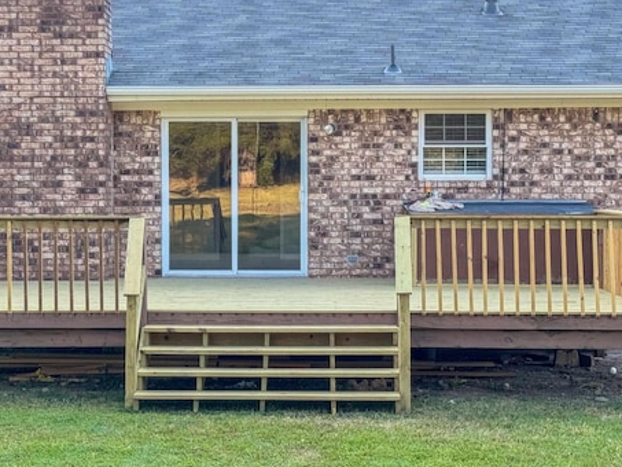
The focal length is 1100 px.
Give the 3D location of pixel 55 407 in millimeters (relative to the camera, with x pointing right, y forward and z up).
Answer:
(-2059, 8815, -1401)

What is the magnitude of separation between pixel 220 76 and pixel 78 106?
1.59 meters

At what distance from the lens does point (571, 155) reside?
12.2 meters

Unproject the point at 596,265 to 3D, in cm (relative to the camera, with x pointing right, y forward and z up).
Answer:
(241, 937, -27)

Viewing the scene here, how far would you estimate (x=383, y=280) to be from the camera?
11902 mm

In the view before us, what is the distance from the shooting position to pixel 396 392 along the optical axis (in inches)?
351

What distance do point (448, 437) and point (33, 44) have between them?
21.1 ft

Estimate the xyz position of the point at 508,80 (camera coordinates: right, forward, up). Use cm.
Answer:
(215, 1202, 167)

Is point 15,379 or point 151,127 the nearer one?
point 15,379

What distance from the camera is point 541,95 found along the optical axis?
11882 mm

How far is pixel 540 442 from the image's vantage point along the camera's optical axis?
7641 millimetres

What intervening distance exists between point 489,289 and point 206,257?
131 inches

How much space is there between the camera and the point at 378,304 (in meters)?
9.83

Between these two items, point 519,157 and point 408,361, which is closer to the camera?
point 408,361

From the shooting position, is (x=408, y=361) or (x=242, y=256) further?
(x=242, y=256)

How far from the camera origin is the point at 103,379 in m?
10.2

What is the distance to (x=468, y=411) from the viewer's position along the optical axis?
8.81 metres

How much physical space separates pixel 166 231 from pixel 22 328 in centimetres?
320

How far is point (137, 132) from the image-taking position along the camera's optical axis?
1210cm

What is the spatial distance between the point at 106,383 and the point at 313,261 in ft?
10.1

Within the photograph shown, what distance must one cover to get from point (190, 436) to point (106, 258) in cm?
459
